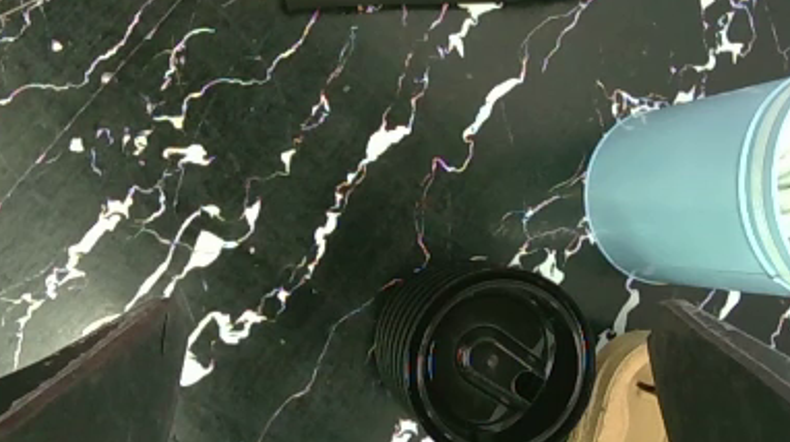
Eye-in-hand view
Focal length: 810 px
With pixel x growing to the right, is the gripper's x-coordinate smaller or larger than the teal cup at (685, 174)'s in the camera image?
smaller
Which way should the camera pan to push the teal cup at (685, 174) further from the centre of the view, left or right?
left
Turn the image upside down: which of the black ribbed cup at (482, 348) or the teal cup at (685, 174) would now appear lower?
the teal cup
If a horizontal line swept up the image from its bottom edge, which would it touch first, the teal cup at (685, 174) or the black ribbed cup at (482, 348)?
the black ribbed cup
